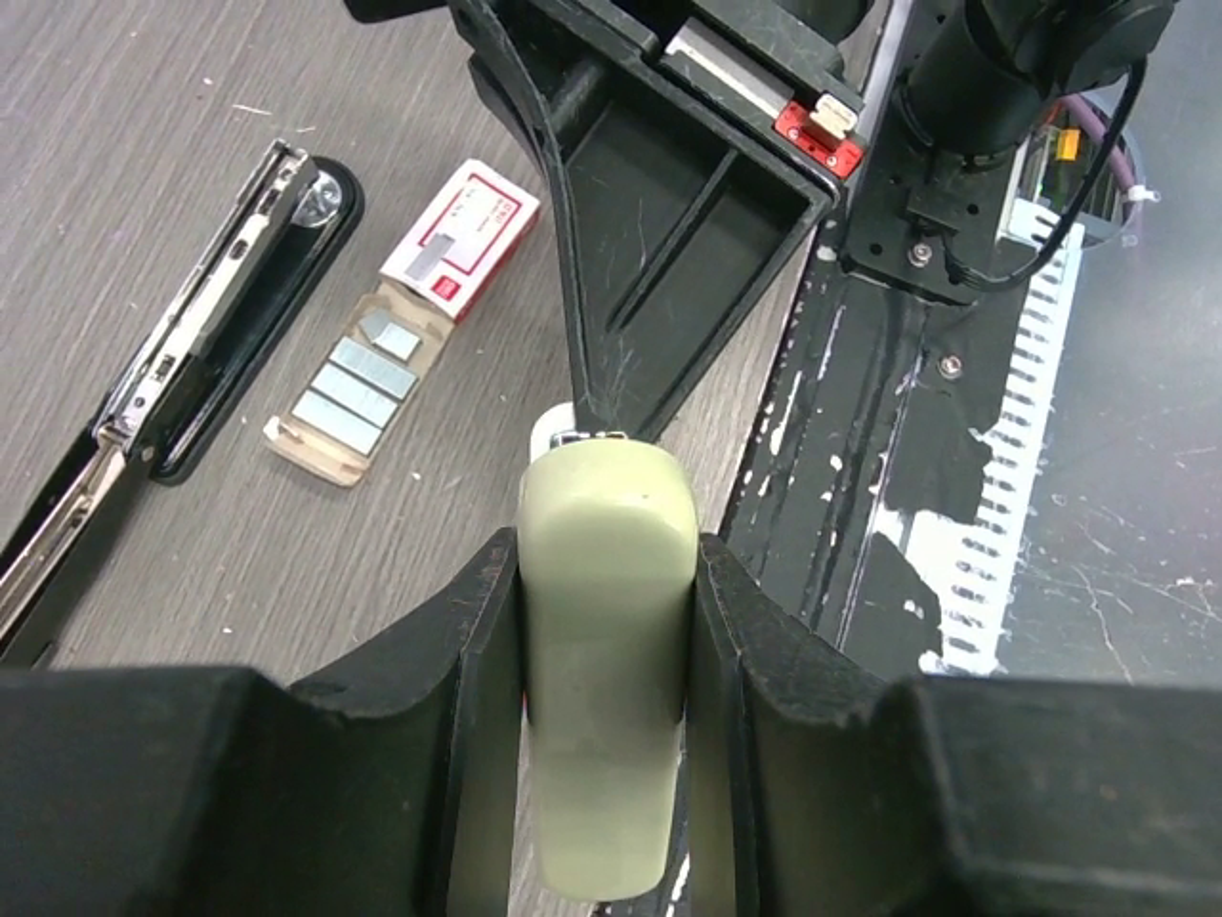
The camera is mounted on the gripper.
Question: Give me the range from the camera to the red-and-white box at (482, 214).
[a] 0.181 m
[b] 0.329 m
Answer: b

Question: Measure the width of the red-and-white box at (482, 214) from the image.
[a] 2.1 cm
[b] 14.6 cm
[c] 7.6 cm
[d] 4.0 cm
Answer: d

